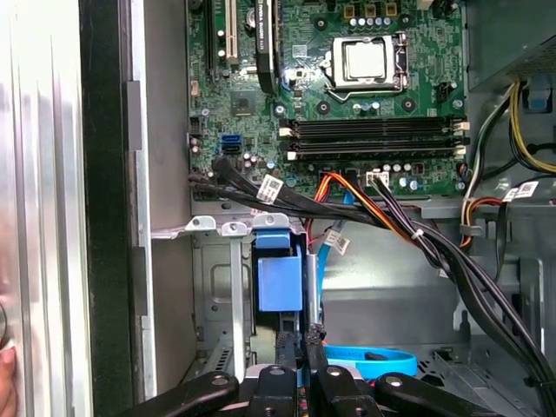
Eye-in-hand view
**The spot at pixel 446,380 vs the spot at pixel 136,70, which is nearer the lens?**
spot at pixel 136,70

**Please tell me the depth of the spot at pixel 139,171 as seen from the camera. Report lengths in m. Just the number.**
0.157

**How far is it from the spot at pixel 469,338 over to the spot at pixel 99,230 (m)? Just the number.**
0.328

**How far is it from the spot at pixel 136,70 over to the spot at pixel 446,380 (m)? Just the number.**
0.307

